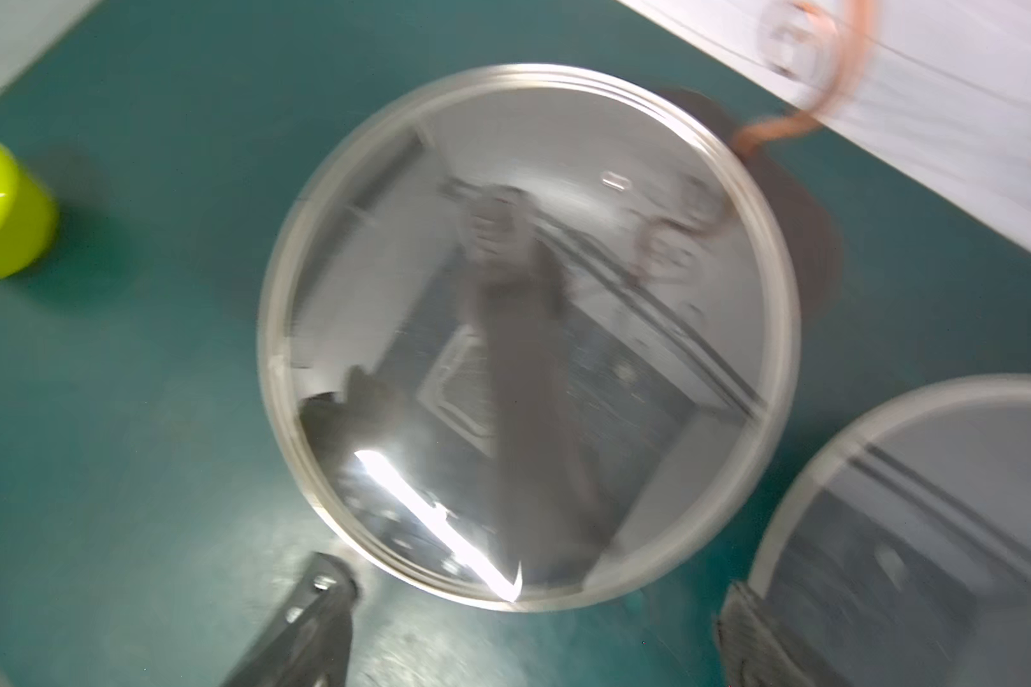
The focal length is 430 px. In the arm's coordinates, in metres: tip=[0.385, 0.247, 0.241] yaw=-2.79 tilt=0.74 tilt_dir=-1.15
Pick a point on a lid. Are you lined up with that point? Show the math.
Lid: pixel (940, 568)
Spot straight below the gripper: (543, 534)
Error right in the picture ~ 0.257 m
Error up in the picture ~ -0.014 m
Picture right, in the arm's axes = (cos(yaw), sin(yaw)) = (cos(-2.79), sin(-2.79)) = (-0.939, -0.344)
Picture up, in the arm's axes = (-sin(yaw), cos(yaw)) = (0.344, -0.939)
Move = error right * picture right + error up * picture up = 0.257 * (-0.939, -0.344) + (-0.014) * (0.344, -0.939) = (-0.246, -0.075) m
Goal = tip + move = (0.385, 0.247) + (-0.246, -0.075) = (0.139, 0.172) m
Length of the move = sqrt((-0.246)**2 + (-0.075)**2) = 0.257 m
Lined up (within 0.02 m)? 0.257 >= 0.02, so no
